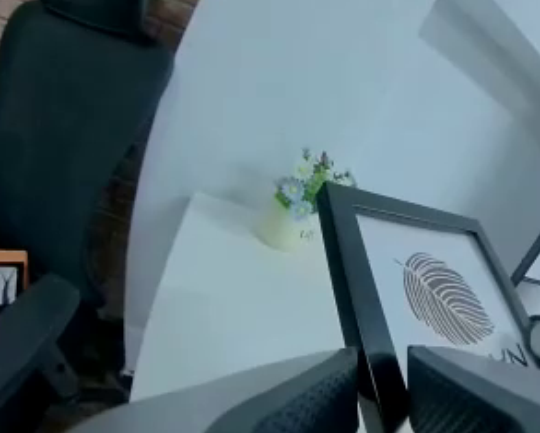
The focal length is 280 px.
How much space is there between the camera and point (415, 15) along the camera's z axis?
0.457 metres

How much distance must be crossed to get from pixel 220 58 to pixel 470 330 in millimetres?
573

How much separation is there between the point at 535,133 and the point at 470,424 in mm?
1238

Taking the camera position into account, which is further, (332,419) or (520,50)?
(520,50)

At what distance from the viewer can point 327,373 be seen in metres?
0.087

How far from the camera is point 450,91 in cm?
68.7

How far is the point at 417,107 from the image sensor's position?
0.716 m

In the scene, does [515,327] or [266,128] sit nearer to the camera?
[515,327]

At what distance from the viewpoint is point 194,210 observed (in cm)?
53.2

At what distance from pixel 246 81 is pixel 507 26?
72.7cm

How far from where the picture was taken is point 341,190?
14.7 centimetres

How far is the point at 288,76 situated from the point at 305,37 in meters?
0.082

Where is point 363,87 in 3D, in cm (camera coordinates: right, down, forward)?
(18.1, -27.5, 52.9)

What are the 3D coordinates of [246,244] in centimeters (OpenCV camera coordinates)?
(-4.2, 4.7, 49.5)

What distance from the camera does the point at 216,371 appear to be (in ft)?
0.877

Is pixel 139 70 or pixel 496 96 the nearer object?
pixel 139 70

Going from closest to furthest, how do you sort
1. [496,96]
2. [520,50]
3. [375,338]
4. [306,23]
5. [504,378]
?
[504,378]
[375,338]
[306,23]
[520,50]
[496,96]

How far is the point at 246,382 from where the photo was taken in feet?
0.279

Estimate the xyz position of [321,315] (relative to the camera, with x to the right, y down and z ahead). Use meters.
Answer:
(0.068, 0.143, 0.385)

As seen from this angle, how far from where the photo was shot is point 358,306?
0.114m

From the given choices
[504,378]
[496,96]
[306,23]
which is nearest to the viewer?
[504,378]

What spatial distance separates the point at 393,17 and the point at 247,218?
20.27 inches

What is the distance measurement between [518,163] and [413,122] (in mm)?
548
